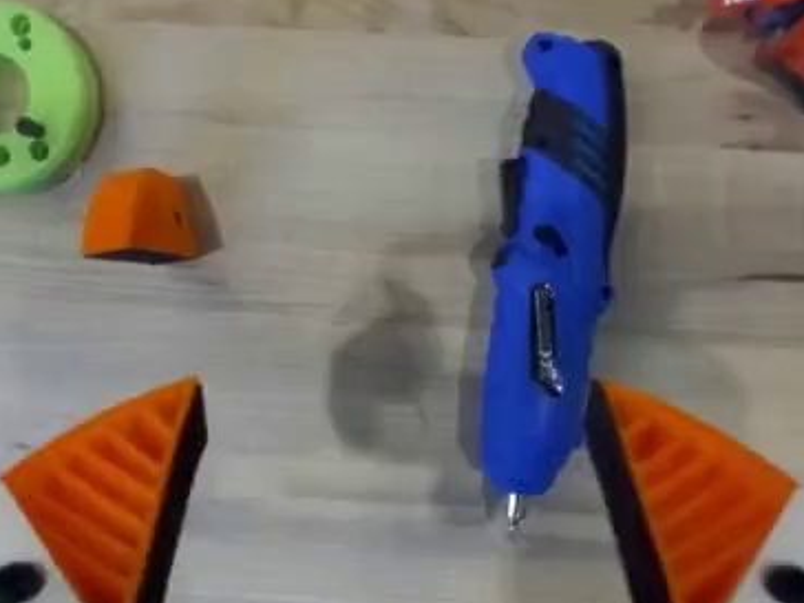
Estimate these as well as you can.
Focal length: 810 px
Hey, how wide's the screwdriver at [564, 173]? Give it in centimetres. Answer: 5.1 centimetres or so.
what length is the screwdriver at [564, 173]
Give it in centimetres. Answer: It measures roughly 19.8 centimetres.
